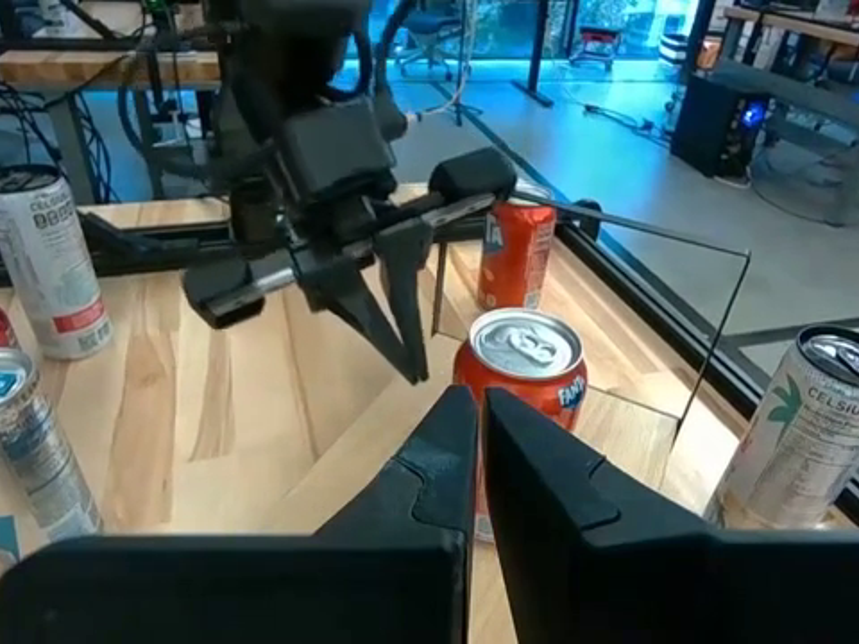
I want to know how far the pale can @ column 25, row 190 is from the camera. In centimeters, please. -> Approx. 41.6 cm
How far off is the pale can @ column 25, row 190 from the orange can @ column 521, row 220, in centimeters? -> Approx. 38.9 cm
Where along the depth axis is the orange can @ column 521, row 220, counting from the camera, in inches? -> Approx. 20.9 in
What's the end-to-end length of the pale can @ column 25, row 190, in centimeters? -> Approx. 15.7 cm
